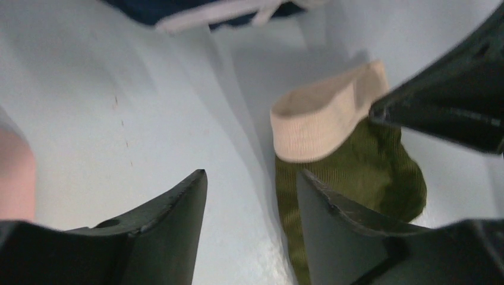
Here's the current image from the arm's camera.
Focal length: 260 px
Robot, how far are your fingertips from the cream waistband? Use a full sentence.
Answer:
Right now, the cream waistband is 6.2 centimetres from the gripper tips.
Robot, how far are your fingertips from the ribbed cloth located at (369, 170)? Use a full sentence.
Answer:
Right now, the ribbed cloth located at (369, 170) is 14.2 centimetres from the gripper tips.
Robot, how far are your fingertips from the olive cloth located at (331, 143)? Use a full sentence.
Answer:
Right now, the olive cloth located at (331, 143) is 6.8 centimetres from the gripper tips.
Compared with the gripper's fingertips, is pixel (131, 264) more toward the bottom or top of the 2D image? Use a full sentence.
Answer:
Pixel (131, 264) is nearer the bottom of the 2D image than the gripper's fingertips.
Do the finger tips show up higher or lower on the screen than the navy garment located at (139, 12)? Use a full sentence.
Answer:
In the photo, the finger tips appear lower than the navy garment located at (139, 12).
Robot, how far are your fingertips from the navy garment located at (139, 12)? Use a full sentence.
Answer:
Right now, the navy garment is 11.6 centimetres from the gripper tips.
